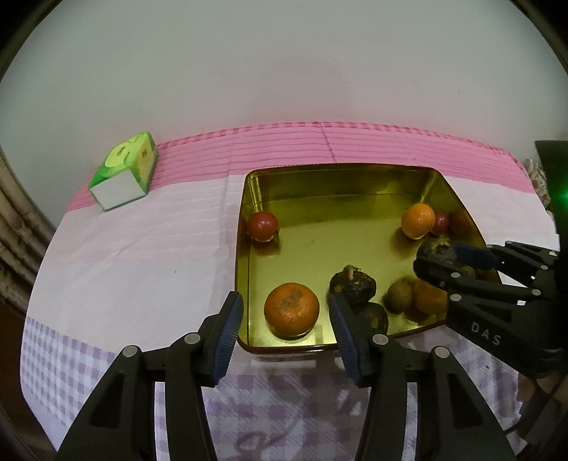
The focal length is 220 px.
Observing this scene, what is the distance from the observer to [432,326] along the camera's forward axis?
119mm

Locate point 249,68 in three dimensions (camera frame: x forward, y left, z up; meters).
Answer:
(0.289, 0.061, 0.297)

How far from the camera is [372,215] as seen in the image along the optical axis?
0.237 m

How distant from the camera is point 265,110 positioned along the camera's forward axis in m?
0.358

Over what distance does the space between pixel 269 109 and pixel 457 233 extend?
0.365 meters

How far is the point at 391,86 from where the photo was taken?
0.996 ft

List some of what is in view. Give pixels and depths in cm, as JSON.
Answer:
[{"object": "mandarin", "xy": [291, 309], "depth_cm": 14.9}]

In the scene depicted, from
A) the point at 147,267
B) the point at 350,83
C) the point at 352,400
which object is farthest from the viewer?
the point at 350,83

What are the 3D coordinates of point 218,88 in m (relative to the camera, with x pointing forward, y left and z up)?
(0.312, 0.121, 0.276)

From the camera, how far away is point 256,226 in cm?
20.6

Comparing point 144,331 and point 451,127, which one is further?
point 451,127

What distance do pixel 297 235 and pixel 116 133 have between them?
1.550 feet

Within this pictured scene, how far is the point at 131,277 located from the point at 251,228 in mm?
155

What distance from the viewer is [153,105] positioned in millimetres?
313

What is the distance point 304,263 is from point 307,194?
0.088 metres

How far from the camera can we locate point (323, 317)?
175mm

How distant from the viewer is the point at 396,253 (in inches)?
8.14

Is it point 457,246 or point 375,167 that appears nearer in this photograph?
point 457,246
